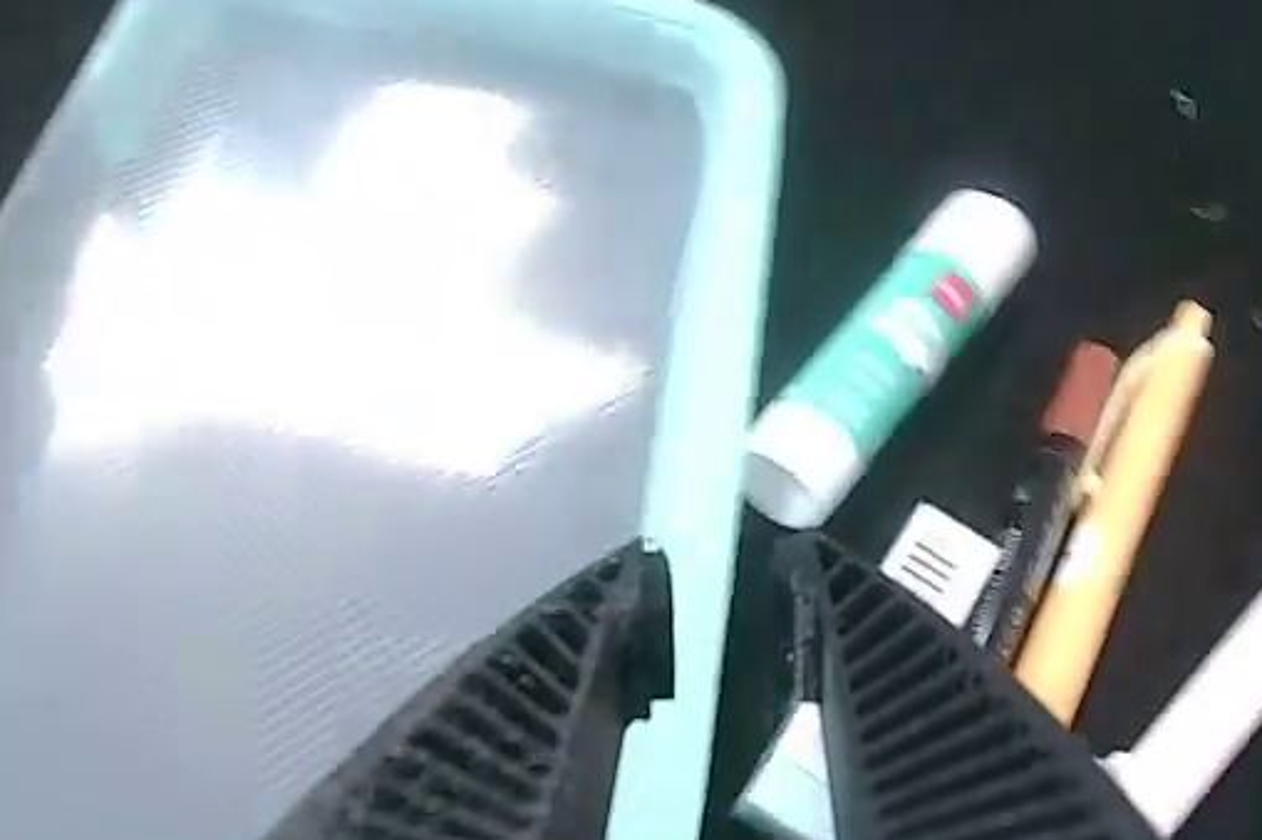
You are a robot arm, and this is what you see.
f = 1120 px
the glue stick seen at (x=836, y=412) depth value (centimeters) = 20.3
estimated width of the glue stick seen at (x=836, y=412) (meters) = 0.021
